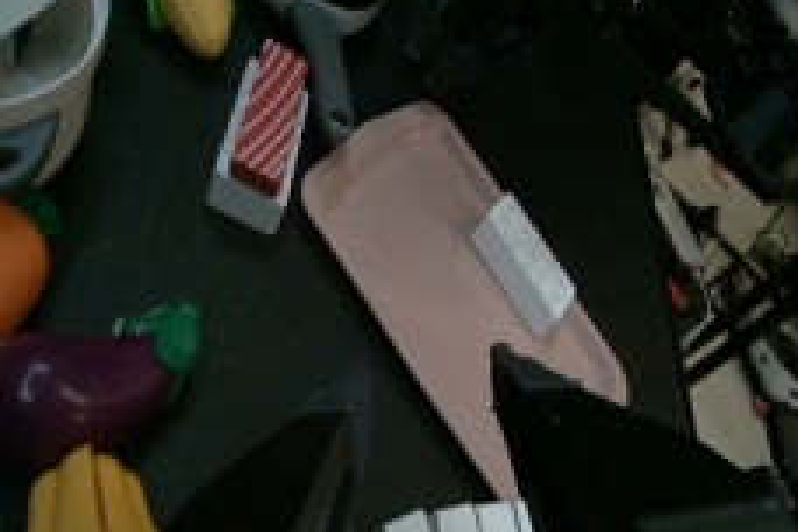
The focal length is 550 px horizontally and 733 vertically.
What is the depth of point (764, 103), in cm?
76.3
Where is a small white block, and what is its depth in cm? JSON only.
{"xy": [526, 271], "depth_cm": 35.9}
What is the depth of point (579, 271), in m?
0.431
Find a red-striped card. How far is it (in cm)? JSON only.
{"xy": [267, 127], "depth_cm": 28.5}
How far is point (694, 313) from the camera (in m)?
1.046
